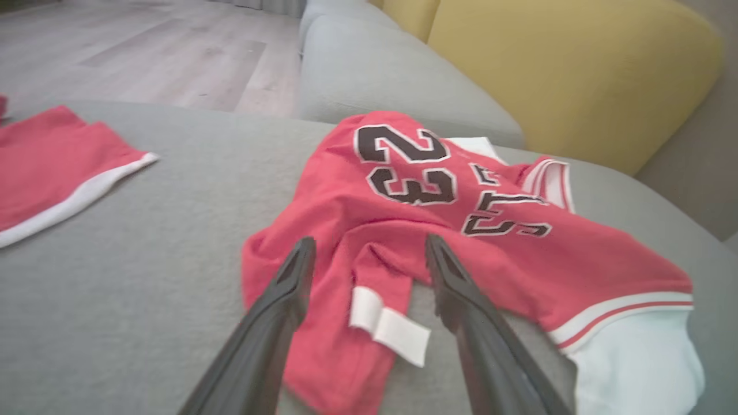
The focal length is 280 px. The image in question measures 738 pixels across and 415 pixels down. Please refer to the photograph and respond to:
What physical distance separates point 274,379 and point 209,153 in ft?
0.91

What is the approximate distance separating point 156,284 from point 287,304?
0.15m

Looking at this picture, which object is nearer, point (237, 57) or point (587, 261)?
point (587, 261)

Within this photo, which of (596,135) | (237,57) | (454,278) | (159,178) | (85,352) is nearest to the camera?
(454,278)

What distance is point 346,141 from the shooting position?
0.25 m

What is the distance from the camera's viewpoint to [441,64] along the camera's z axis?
3.157 feet

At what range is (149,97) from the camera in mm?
1095

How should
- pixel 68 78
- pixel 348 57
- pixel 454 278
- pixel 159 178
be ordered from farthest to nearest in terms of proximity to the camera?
pixel 68 78 → pixel 348 57 → pixel 159 178 → pixel 454 278

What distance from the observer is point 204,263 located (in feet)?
0.63

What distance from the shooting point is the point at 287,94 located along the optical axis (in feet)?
4.64

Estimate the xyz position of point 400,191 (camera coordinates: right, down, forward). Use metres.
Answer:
(0.028, -0.026, 0.252)

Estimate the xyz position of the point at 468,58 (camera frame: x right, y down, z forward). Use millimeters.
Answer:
(386, -626, 1076)

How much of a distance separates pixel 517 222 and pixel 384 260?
0.12 metres

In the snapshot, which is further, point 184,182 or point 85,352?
point 184,182

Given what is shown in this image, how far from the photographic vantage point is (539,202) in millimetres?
228

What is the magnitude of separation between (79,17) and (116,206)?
8.397 ft

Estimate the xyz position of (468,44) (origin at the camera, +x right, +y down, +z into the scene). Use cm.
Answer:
(39.1, -68.9, 108.8)

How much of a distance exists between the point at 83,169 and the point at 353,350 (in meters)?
0.26

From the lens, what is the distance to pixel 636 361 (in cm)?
20.4

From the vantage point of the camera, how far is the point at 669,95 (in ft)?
1.91

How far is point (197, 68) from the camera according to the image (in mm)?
1417

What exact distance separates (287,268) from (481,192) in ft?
0.60
